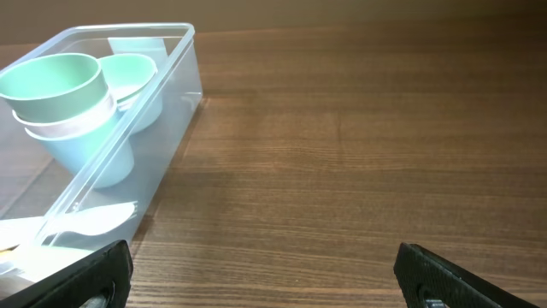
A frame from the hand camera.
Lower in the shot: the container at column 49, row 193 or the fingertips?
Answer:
The fingertips
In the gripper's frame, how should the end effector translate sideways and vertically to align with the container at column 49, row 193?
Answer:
24.0 cm to the left and 9.2 cm down
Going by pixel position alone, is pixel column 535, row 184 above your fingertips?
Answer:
Yes
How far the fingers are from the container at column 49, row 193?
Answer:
About 31.2 cm
